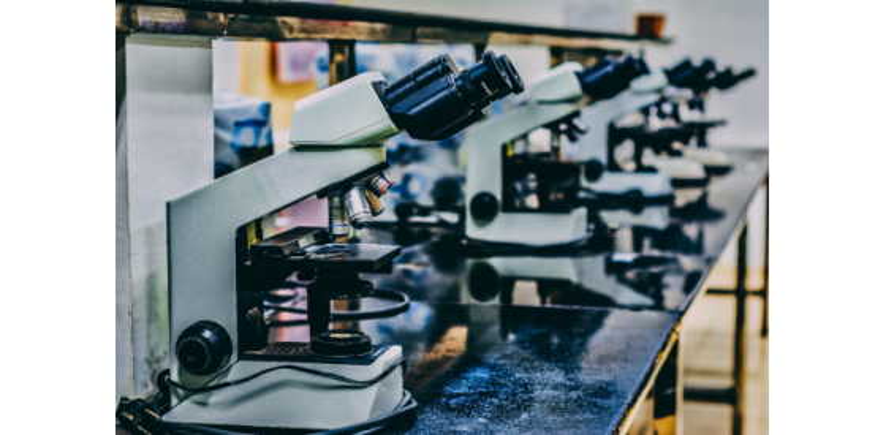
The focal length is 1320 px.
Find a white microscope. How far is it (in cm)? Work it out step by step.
Pixel: (537, 174)
Opposite edges: (488, 241), (600, 62)
Apparent size = √((600 - 488)² + (241 - 62)²) = 211 px
Physical size ≈ 28.9 cm
Distance = focal length × physical size / apparent size = 1320 × 28.9 / 211 = 180.8 cm
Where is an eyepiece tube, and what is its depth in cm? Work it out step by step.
Pixel: (448, 95)
Opposite edges: (391, 114), (516, 73)
Apparent size = √((516 - 391)² + (114 - 73)²) = 132 px
Physical size ≈ 10.0 cm
Distance = focal length × physical size / apparent size = 1320 × 10.0 / 132 = 100.0 cm
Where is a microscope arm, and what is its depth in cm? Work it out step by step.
Pixel: (223, 219)
Opposite edges: (170, 336), (369, 146)
Apparent size = √((369 - 170)² + (336 - 146)²) = 275 px
Physical size ≈ 21.7 cm
Distance = focal length × physical size / apparent size = 1320 × 21.7 / 275 = 104.2 cm
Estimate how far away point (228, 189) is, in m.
1.040
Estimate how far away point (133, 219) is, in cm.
111.0
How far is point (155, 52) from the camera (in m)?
1.109
